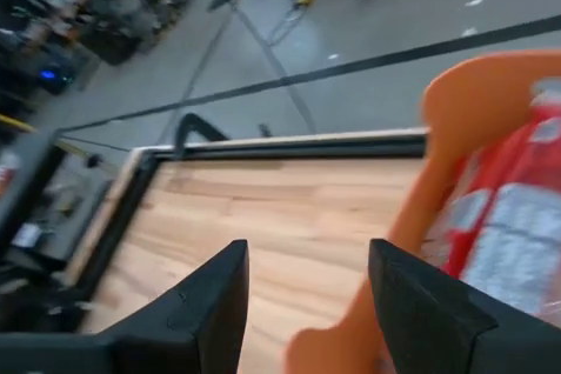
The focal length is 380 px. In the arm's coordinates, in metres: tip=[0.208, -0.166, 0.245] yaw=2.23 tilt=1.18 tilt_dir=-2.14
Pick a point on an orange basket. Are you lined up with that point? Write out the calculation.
Orange basket: at (476, 97)
Going straight down, the gripper lands: below the picture
Offset right in the picture ≈ 0.059 m
Offset up in the picture ≈ 0.178 m
Picture right, in the arm's axes = (cos(yaw), sin(yaw)) = (cos(2.23), sin(2.23)) = (-0.612, 0.790)
Picture up, in the arm's axes = (-sin(yaw), cos(yaw)) = (-0.790, -0.612)
Move = offset right × picture right + offset up × picture up = 0.059 × (-0.612, 0.790) + 0.178 × (-0.790, -0.612) = (-0.177, -0.062) m
New position = tip + move = (0.208, -0.166) + (-0.177, -0.062) = (0.031, -0.228) m
Distance to move = √((-0.177)² + (-0.062)²) = 0.188 m
Lined up (within 0.02 m)? 0.188 ≥ 0.02, so no
